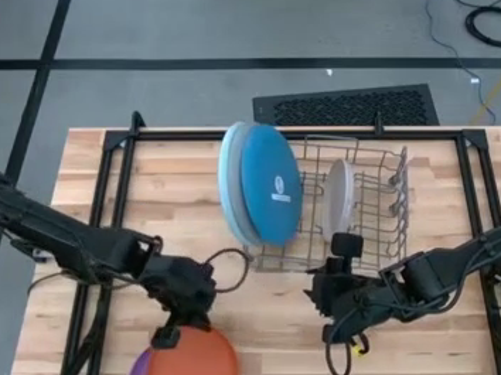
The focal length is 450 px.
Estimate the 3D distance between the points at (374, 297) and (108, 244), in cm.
42.5
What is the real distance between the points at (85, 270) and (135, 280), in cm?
23.7
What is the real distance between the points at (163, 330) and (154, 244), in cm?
15.9
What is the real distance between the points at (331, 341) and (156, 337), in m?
0.30
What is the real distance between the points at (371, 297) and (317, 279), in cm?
11.9
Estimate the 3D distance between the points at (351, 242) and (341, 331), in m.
0.15
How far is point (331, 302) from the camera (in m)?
0.69
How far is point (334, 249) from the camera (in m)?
0.75
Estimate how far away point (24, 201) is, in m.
0.69
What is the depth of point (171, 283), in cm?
71.1
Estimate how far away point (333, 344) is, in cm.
73.0
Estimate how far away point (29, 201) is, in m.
0.69
